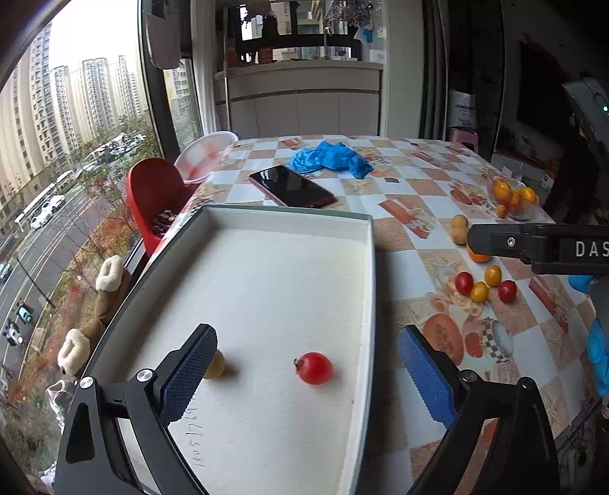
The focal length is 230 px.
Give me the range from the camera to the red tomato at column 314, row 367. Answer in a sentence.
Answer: The distance from the camera to the red tomato at column 314, row 367 comes out to 14.1 centimeters.
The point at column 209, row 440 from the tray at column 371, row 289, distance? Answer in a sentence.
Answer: The real-world distance between the point at column 209, row 440 and the tray at column 371, row 289 is approximately 16.7 centimeters.
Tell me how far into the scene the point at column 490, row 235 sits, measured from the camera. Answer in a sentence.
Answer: The point at column 490, row 235 appears at a camera distance of 10.7 centimeters.
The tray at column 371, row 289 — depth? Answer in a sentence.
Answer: Seen from the camera, the tray at column 371, row 289 lies at a depth of 17.7 centimeters.
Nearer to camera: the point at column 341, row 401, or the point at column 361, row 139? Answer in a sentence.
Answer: Of the point at column 361, row 139 and the point at column 341, row 401, the one nearer the lens is the point at column 341, row 401.
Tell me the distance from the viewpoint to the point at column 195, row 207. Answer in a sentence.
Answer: Seen from the camera, the point at column 195, row 207 lies at a depth of 33.6 centimeters.
